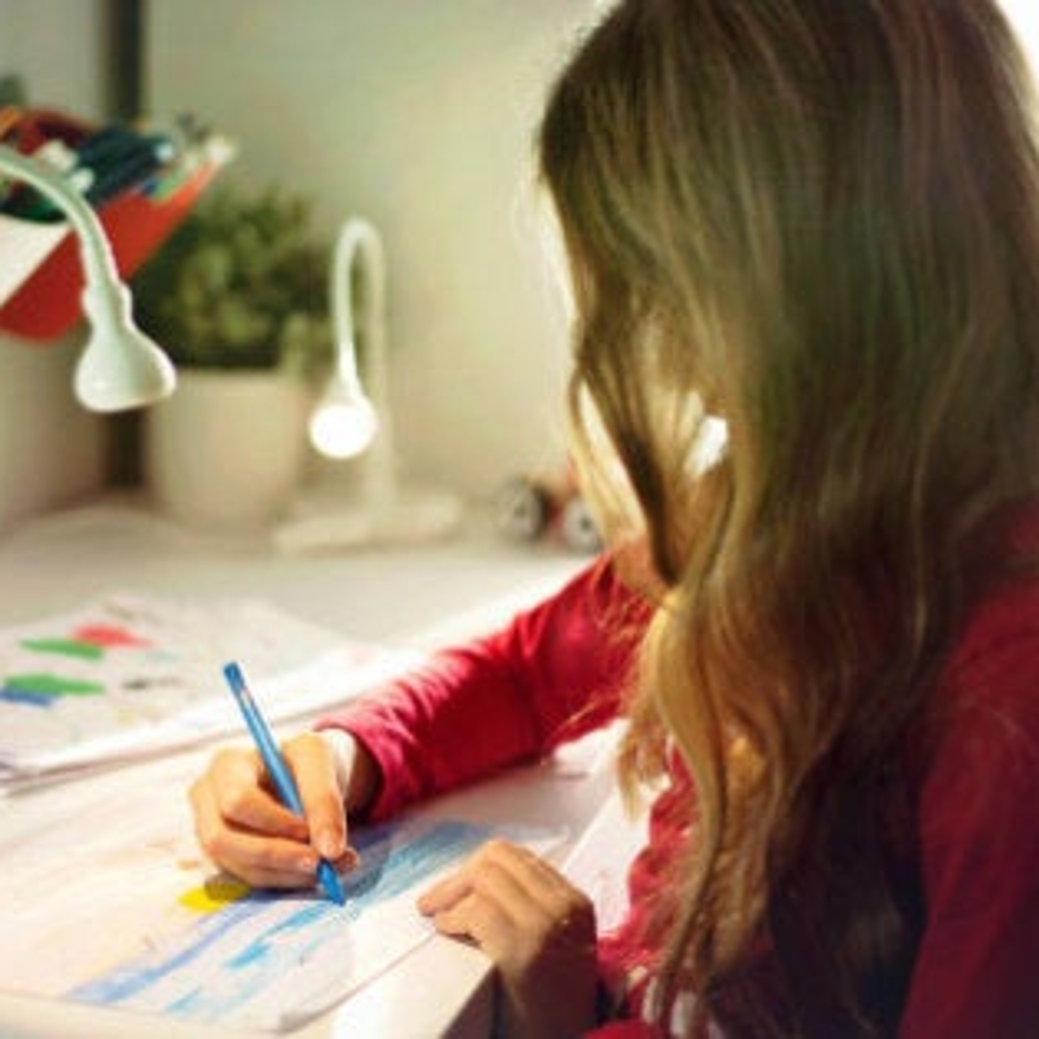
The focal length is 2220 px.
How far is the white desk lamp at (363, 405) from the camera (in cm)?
167.9
